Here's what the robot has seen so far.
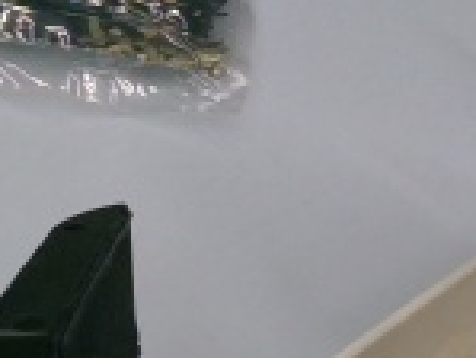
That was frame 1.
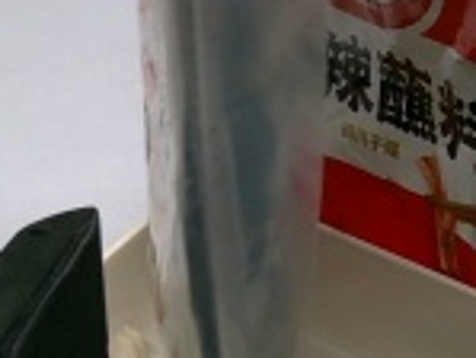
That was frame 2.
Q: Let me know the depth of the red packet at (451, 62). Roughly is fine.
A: 19 centimeters.
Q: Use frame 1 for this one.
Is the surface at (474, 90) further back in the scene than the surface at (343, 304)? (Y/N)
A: Y.
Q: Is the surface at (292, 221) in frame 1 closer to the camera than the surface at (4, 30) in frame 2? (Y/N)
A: Y.
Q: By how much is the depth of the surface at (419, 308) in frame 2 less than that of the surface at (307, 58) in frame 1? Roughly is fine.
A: 14 centimeters.
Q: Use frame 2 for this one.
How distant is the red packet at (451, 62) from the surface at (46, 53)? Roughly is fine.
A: 35 centimeters.
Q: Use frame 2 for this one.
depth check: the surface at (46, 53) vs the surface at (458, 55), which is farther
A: The surface at (46, 53).
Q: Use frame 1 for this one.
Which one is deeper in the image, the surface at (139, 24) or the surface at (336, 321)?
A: The surface at (139, 24).
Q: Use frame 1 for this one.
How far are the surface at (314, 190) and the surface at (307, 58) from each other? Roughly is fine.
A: 10 centimeters.
